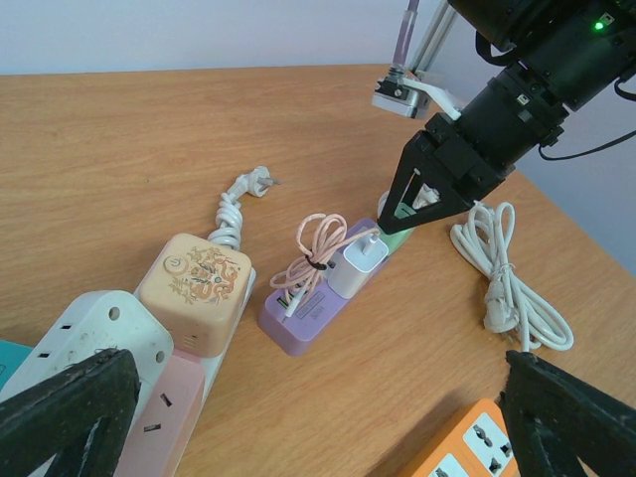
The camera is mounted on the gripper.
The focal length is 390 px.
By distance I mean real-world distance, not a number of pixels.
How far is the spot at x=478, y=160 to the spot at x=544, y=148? 462 mm
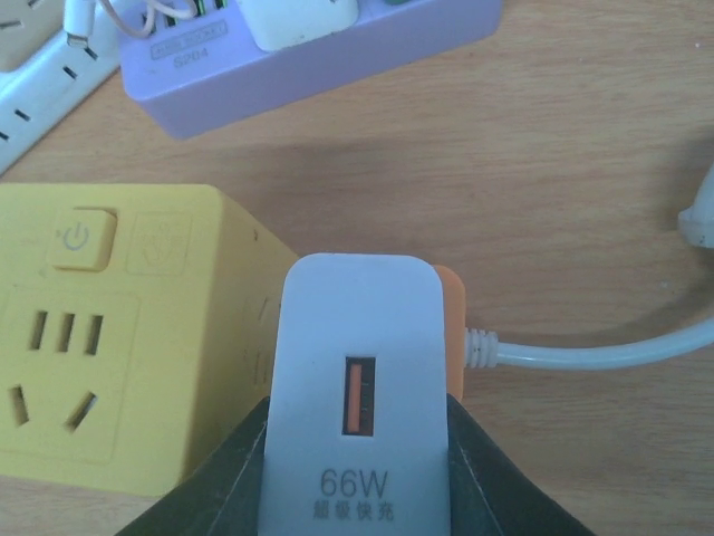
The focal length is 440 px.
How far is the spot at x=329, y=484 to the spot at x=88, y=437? 46 mm
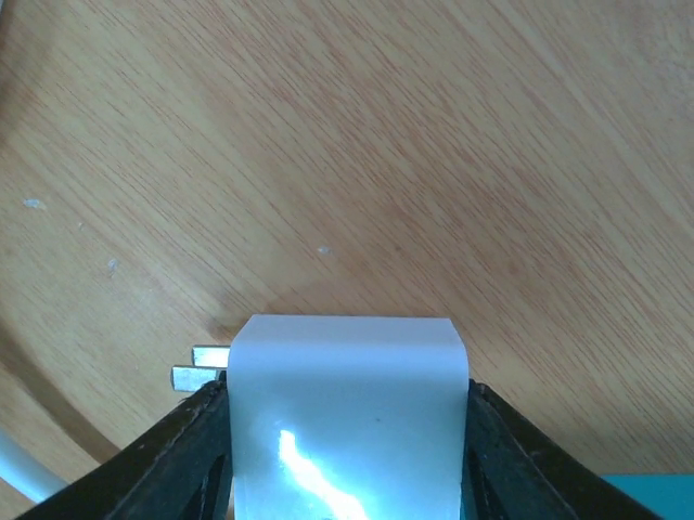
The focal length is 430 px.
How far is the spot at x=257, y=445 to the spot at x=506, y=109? 95 mm
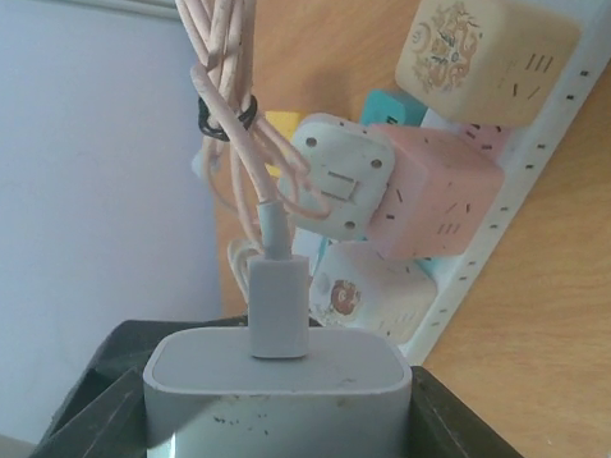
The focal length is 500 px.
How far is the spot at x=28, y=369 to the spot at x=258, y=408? 688 mm
